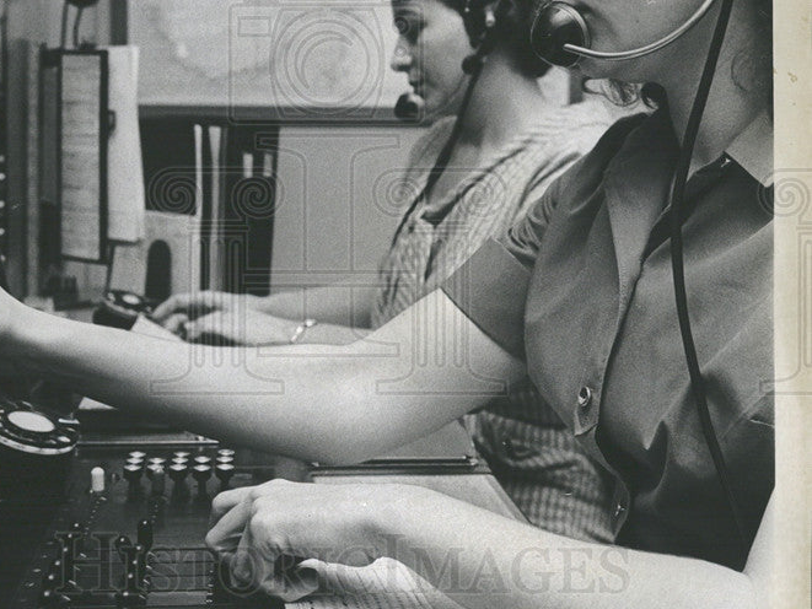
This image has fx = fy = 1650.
Taking depth into account, the spot at pixel x=730, y=89 and the spot at pixel x=428, y=330 are 11.1 inches apart.
Between the headset microphone near x=574, y=32 and the spot at pixel x=428, y=330, the one that lies farther from the camera is the spot at pixel x=428, y=330.
The camera sees the spot at pixel x=730, y=89 at a depth of 38.9 inches.
Taking depth into account, the headset microphone near x=574, y=32 and the spot at pixel x=10, y=361 are 16.1 inches apart.
